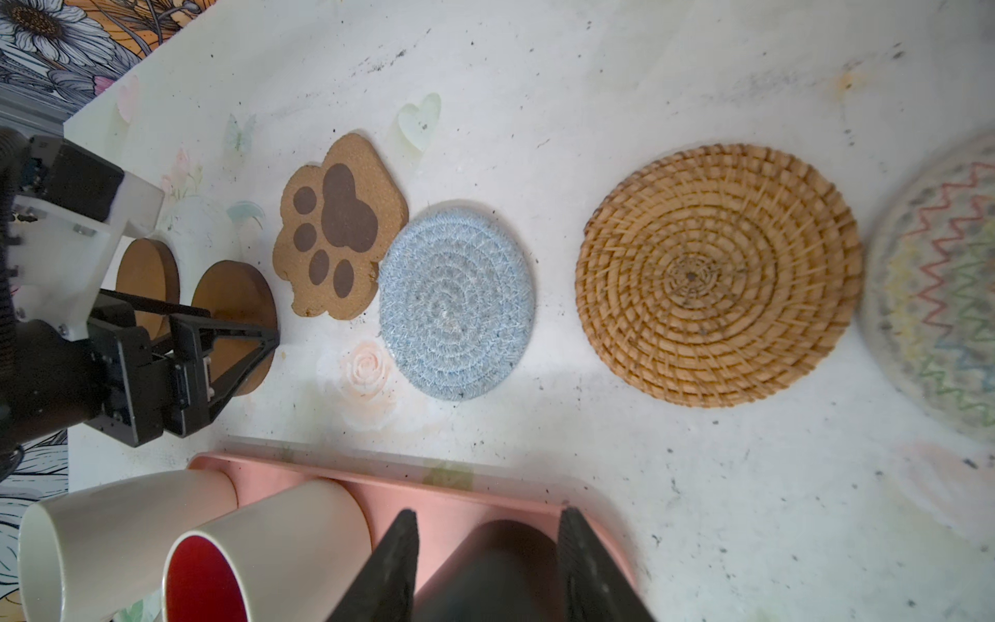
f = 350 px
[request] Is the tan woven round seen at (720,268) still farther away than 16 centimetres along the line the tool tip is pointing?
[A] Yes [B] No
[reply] B
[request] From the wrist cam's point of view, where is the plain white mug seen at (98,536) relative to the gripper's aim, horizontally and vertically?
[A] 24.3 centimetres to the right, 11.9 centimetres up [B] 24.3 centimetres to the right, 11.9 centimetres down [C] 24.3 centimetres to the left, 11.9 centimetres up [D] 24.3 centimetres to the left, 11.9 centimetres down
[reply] D
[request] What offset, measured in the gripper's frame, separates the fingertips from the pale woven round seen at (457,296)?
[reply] 1.5 centimetres to the left, 1.1 centimetres up, 12.9 centimetres forward.
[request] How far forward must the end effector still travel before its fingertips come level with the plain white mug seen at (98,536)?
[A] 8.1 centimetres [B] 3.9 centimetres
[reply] A
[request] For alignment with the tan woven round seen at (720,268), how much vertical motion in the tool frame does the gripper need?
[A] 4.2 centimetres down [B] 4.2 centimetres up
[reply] B
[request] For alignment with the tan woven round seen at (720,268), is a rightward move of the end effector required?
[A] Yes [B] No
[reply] A
